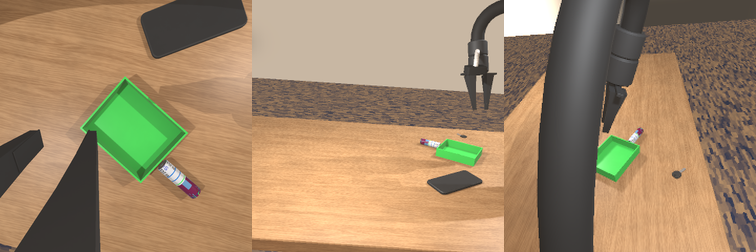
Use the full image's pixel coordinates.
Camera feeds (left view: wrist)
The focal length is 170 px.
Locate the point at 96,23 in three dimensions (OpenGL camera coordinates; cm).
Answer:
(-4.8, 16.6, -26.9)

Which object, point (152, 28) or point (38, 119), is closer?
point (152, 28)

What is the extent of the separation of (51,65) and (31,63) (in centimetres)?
3.4

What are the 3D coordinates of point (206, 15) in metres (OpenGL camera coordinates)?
(0.121, 0.167, -0.250)

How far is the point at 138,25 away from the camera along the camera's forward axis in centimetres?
26.5

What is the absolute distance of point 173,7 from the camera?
25.2 centimetres

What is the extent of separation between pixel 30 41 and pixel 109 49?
13.3 centimetres

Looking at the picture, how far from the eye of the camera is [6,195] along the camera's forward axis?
29.5cm

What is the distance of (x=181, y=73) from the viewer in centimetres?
26.5

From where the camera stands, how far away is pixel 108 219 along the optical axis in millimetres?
286

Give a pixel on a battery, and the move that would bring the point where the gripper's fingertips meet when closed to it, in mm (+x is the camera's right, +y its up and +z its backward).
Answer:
(179,179), offset (124, -73, -136)

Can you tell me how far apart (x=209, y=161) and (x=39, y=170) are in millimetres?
289

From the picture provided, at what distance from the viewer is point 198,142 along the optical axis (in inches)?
10.62

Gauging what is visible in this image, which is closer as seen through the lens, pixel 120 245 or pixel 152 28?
pixel 152 28

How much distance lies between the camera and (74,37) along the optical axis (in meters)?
0.272

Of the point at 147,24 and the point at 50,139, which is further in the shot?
the point at 50,139

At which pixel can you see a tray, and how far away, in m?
(134, 129), 0.272 m

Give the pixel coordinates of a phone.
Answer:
(190,24)

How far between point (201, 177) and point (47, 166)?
0.853 ft

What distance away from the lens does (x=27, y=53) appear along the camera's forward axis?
0.278 meters
